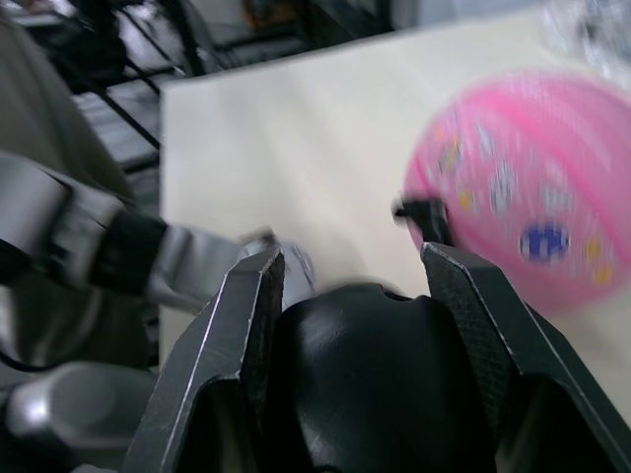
<question>In this picture, how far from the camera is the point at (597, 202)? I need it in meters.</question>
<answer>0.212</answer>
<question>From where this photo was taken, how far away is the point at (47, 236)? I need it in meters.</question>
<answer>0.231</answer>
<question>Does this frame include the ball? Yes or no?</question>
<answer>Yes</answer>
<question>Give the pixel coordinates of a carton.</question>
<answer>Not in the image</answer>
